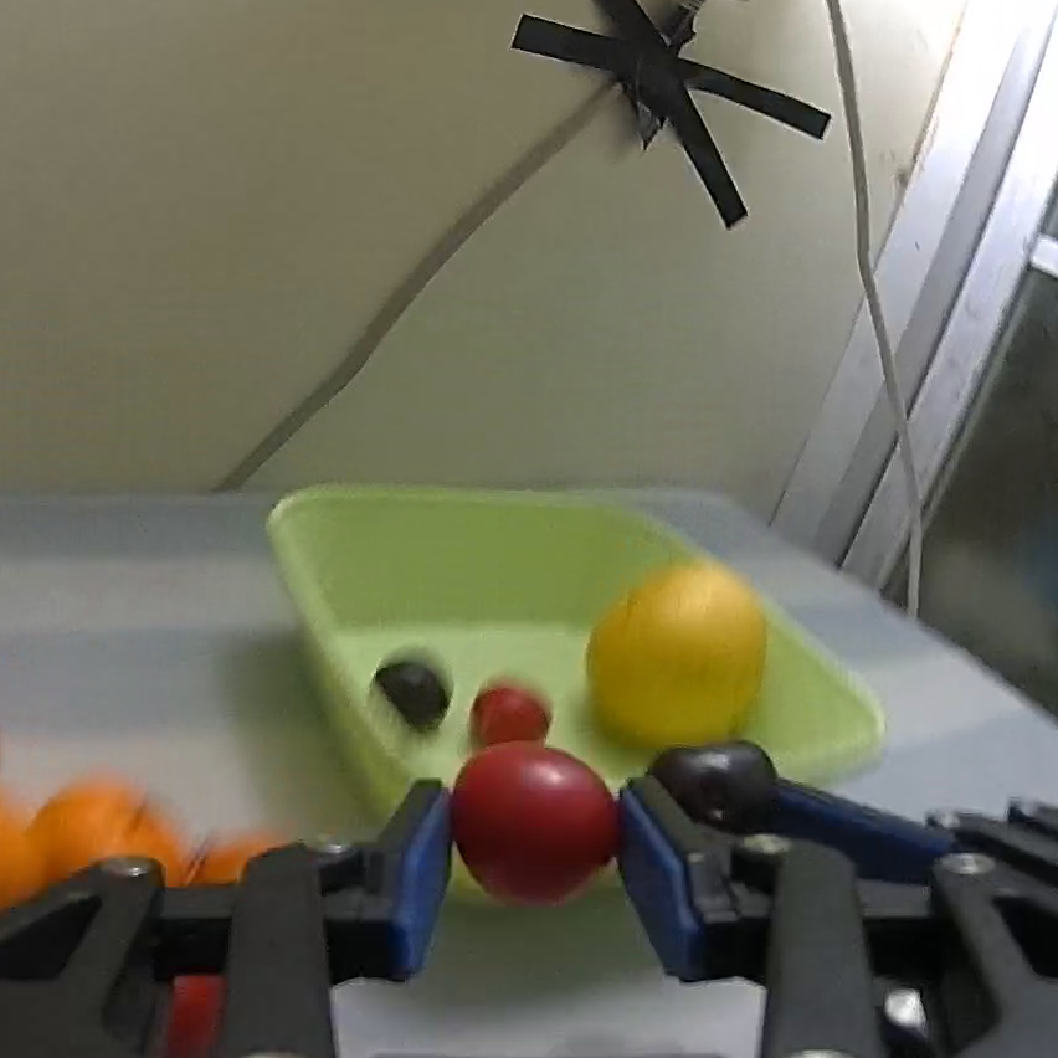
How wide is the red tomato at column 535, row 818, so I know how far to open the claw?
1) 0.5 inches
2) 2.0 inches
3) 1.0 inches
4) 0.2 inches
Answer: 3
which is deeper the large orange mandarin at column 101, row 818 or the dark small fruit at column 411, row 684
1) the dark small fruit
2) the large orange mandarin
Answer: 1
